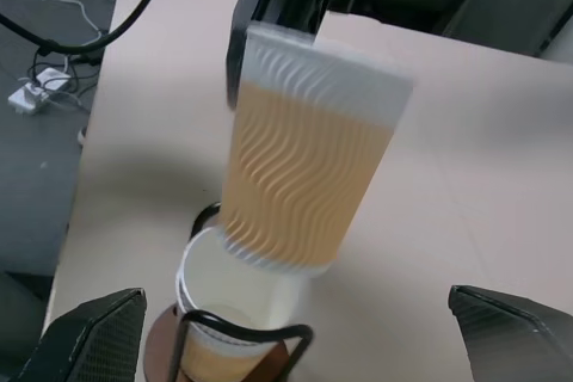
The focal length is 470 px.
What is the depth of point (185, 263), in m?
0.23
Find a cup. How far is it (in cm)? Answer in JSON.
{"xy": [320, 110], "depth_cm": 16.3}
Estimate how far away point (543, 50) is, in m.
0.93
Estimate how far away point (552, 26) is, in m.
0.92
